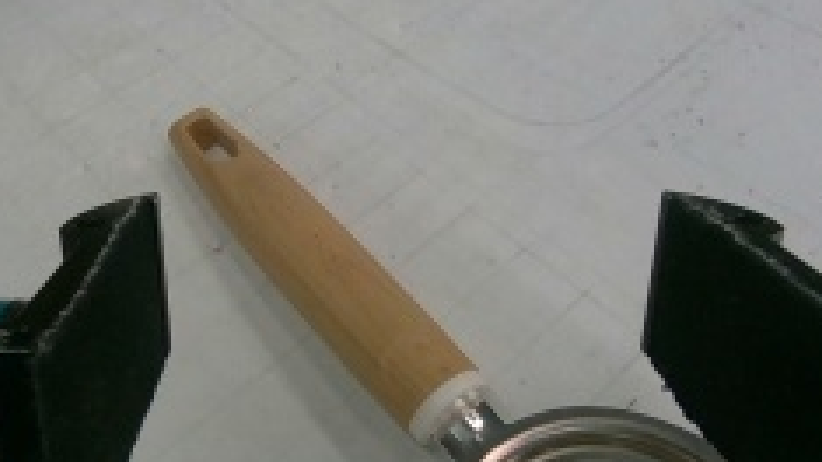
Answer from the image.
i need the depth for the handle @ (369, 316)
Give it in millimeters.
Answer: Its depth is about 171 millimeters.
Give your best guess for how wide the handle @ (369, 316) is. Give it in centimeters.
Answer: I'd say 2 centimeters.
